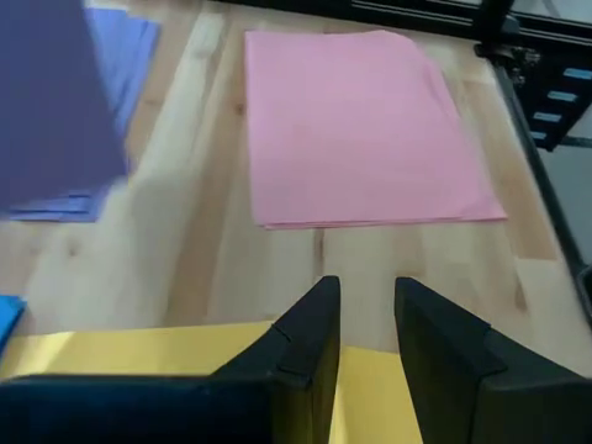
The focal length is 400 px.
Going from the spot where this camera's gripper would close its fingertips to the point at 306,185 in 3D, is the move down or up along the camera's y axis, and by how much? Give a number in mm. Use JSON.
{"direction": "up", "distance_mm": 55}

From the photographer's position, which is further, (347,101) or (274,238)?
(347,101)

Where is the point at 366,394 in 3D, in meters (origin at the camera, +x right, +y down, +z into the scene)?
(0.050, 0.122, 0.277)

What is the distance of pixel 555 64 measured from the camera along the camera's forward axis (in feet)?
2.056

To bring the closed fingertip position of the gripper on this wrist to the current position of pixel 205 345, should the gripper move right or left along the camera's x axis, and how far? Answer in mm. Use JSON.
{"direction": "left", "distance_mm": 83}

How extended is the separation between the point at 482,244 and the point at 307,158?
0.617ft

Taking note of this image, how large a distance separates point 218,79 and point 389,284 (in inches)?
11.81

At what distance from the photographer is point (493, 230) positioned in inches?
14.61

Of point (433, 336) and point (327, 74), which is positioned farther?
point (327, 74)

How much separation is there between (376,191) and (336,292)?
1.002ft

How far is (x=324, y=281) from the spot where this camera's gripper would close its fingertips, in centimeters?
1.6

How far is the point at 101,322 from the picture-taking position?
0.294m

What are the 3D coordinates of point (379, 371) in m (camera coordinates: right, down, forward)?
(0.061, 0.110, 0.287)

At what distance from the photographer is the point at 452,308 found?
0.081 meters

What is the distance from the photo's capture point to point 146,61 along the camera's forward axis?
467 mm

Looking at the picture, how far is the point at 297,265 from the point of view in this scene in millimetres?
332

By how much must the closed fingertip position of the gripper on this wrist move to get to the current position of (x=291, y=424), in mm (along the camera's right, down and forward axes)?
(-20, 1, -66)

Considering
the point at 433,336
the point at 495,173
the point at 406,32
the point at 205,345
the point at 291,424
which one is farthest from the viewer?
the point at 406,32

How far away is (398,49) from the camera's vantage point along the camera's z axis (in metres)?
0.530

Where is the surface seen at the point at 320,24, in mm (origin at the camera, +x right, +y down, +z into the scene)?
(34, -272, 549)

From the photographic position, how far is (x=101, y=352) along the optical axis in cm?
28.2

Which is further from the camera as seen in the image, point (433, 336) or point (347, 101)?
point (347, 101)

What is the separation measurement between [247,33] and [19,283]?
1.251 ft

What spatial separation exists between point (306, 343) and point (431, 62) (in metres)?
0.540

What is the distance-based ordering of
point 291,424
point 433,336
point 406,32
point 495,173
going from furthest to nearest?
point 406,32
point 495,173
point 433,336
point 291,424

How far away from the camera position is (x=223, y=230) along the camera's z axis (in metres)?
0.347

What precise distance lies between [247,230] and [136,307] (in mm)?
105
